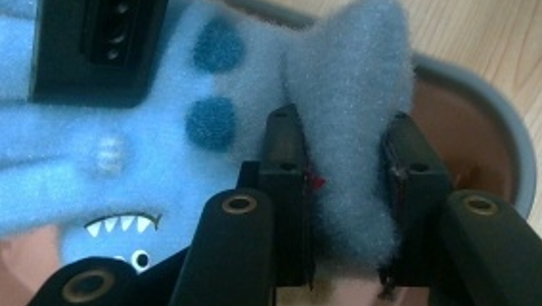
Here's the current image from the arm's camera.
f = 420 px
Which one's nearer, the spot at pixel column 152, row 215 or the spot at pixel column 261, row 41? -> The spot at pixel column 261, row 41
Please determine whether the spot at pixel column 152, row 12 is closer to the camera than the spot at pixel column 443, row 92. (Y/N) -> Y
What is the distance between the spot at pixel column 261, row 41 and the spot at pixel column 152, row 12, measured point to point? Give it in centimeters. -> 2.7 cm
For my depth test, please say which of the spot at pixel column 539, row 43 and the spot at pixel column 259, row 73 is the farther object. -> The spot at pixel column 539, row 43
distance the spot at pixel column 152, row 215 and the spot at pixel column 479, row 21
Give it in centimeters. -> 20.6 cm
